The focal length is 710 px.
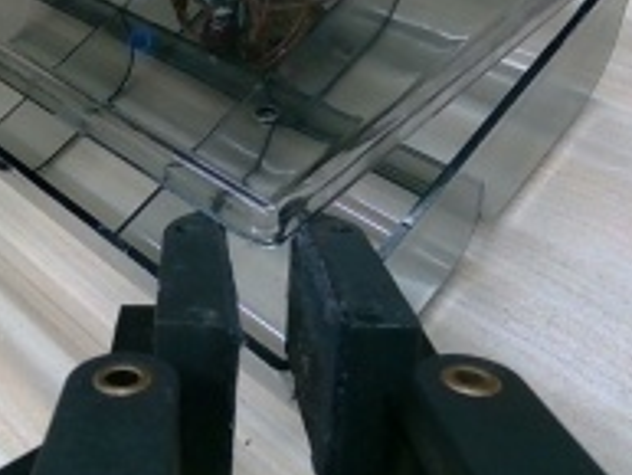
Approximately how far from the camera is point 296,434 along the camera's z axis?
16.3 centimetres

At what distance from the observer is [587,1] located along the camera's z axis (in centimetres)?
15.9

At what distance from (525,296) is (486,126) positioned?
5.3 centimetres

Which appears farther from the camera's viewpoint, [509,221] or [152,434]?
[509,221]

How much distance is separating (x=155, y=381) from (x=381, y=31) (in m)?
0.17

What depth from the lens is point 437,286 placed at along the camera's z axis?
17.1 cm

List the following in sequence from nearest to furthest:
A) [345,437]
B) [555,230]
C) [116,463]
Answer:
[116,463]
[345,437]
[555,230]

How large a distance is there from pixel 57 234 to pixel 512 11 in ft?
0.44

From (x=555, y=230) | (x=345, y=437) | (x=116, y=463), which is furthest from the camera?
(x=555, y=230)

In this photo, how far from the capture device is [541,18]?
0.498 ft

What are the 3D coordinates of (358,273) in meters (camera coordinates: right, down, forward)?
(0.005, 0.004, 0.086)

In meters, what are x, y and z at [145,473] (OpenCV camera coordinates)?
(-0.014, 0.019, 0.056)

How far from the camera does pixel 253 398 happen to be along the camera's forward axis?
6.64 inches

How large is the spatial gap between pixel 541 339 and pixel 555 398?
0.044 feet

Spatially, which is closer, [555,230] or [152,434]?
[152,434]

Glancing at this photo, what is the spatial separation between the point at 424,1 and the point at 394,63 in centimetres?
2.1

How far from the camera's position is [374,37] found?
210mm

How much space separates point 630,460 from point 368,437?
0.315 feet

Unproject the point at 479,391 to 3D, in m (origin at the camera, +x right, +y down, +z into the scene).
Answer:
(0.015, 0.015, 0.073)

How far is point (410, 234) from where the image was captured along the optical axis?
125mm

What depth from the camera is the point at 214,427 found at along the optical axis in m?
0.07

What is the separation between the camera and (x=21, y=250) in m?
0.20
